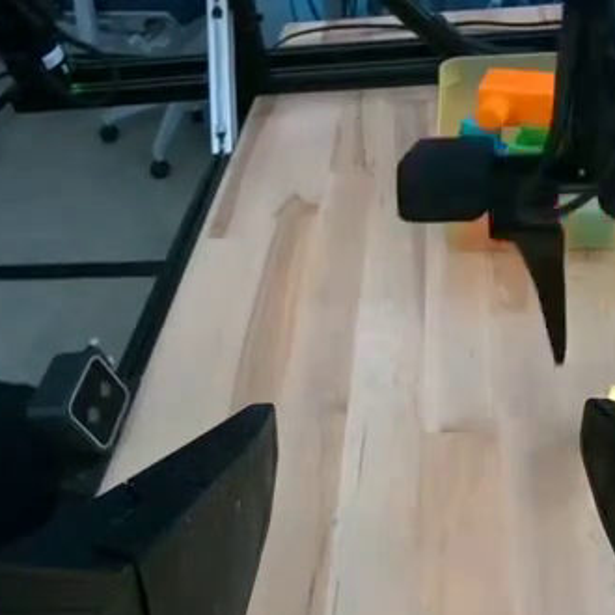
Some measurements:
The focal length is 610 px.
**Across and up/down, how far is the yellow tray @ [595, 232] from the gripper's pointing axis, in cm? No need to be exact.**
Move the gripper 14cm right and 3cm down.

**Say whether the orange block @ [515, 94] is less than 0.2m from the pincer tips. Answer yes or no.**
no

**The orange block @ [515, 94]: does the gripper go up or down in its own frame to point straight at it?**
Move the gripper up.

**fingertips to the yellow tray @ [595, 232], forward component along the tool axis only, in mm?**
336mm in the pointing direction.

